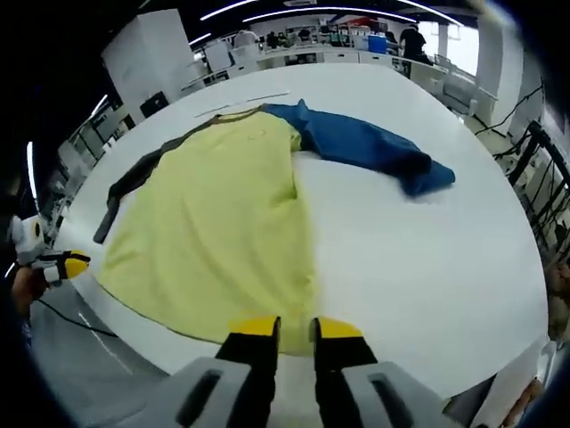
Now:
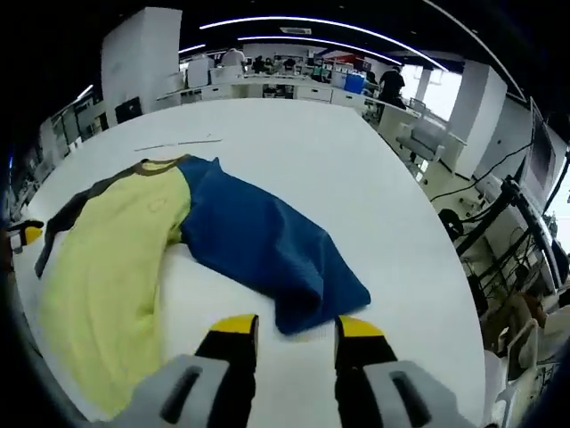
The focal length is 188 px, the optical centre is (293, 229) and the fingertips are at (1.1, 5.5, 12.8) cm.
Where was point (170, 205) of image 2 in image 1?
[274, 130]
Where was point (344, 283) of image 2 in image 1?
[436, 164]
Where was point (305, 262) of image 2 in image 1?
[410, 146]
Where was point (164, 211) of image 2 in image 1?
[270, 134]
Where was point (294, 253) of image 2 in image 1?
[399, 144]
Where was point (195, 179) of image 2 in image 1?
[287, 114]
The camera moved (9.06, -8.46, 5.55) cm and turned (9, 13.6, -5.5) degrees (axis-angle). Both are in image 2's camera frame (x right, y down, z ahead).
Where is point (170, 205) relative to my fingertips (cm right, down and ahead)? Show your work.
In image 1: (274, 130)
Lens distortion: too large to triangulate
Depth ~ 21.9 cm
Right of the camera ~ -17.0 cm
Down from the camera ~ -3.3 cm
Offset = (right, down, depth) - fingertips = (-17.0, -3.3, 21.9) - (1.1, 5.5, 12.8) = (-18.1, -8.8, 9.1) cm
Between the fingers? no
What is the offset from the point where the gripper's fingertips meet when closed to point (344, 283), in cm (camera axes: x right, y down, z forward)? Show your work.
In image 1: (436, 164)
Lens distortion: too large to triangulate
Depth ~ 16.9 cm
Right of the camera ~ 4.9 cm
Down from the camera ~ 5.1 cm
Offset = (right, down, depth) - fingertips = (4.9, 5.1, 16.9) - (1.1, 5.5, 12.8) = (3.8, -0.4, 4.1) cm
Between the fingers? no
